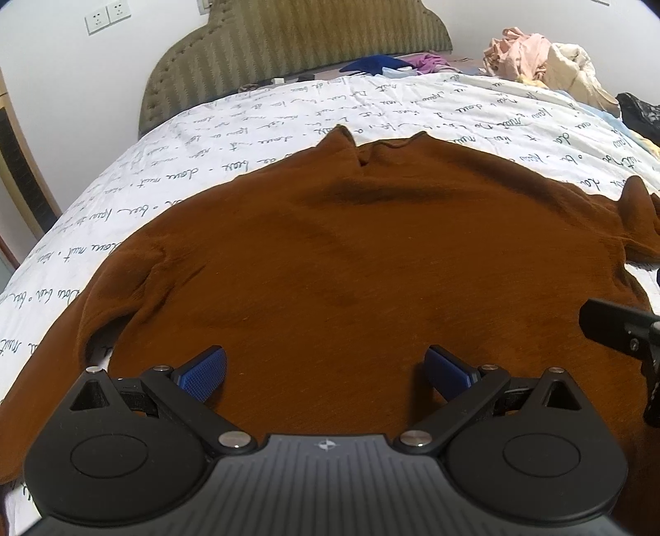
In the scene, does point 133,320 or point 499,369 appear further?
point 133,320

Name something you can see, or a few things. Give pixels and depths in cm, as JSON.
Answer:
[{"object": "bed", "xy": [256, 136], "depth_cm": 43.1}]

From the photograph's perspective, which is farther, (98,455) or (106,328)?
(106,328)

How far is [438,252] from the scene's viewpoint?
8.32 inches

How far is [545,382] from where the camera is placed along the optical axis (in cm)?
7.5

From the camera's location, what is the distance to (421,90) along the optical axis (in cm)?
50.7

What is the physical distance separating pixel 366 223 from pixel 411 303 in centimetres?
8.6

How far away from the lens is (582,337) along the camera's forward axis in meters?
0.142

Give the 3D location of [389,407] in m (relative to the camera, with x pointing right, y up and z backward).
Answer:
(0.033, -0.068, -0.142)

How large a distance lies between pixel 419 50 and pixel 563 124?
1729mm

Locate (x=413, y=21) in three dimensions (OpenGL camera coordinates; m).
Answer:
(0.563, 1.607, -1.409)

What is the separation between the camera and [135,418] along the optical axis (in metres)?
0.058

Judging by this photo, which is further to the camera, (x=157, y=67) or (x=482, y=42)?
(x=482, y=42)

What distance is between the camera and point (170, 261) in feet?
0.739

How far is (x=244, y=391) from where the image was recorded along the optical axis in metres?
0.156

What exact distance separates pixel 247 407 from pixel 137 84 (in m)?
1.238

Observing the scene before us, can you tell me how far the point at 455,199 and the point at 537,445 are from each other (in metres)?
0.238

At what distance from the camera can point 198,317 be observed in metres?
0.197
